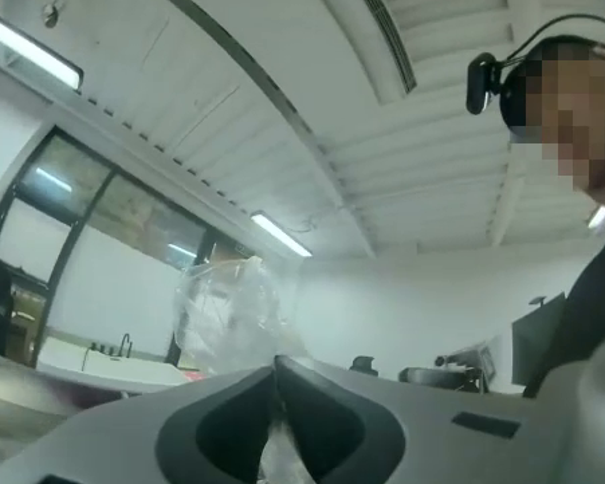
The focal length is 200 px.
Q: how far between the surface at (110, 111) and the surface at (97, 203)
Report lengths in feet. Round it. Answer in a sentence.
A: The vector from the surface at (110, 111) to the surface at (97, 203) has a length of 3 feet.
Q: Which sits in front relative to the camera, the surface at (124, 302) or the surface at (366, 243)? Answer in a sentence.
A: Checking the surface at (124, 302) against the surface at (366, 243), the one with less depth is the surface at (124, 302).
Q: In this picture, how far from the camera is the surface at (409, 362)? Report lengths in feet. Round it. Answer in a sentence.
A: The z-distance from the camera to the surface at (409, 362) is 8 feet.
